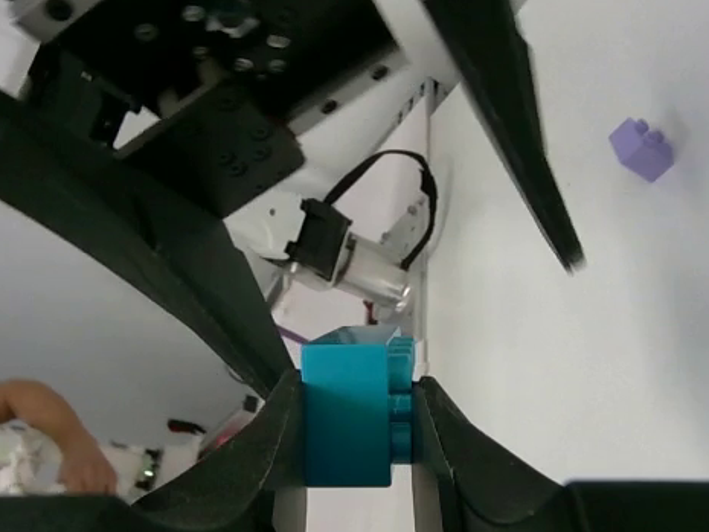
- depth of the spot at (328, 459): 12.7 cm
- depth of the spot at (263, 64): 18.5 cm
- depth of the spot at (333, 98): 19.7 cm
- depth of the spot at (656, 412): 33.6 cm
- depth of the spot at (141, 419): 194.2 cm
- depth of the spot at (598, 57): 52.0 cm
